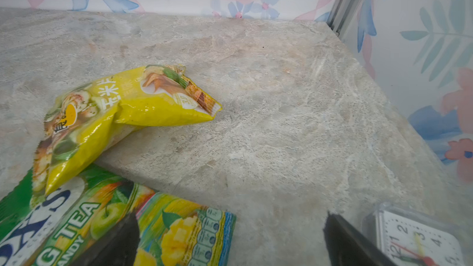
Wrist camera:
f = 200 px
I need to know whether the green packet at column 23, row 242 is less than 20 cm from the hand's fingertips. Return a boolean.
true
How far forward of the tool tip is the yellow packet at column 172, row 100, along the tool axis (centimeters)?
8 cm
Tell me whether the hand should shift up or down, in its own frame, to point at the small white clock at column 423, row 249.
down
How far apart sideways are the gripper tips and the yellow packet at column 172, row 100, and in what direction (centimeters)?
left: 5 cm
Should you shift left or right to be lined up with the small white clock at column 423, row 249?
right
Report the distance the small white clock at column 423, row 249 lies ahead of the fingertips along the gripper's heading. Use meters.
0.02 m
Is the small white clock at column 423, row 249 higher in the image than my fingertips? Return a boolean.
false
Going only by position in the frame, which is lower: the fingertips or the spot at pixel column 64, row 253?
the spot at pixel column 64, row 253
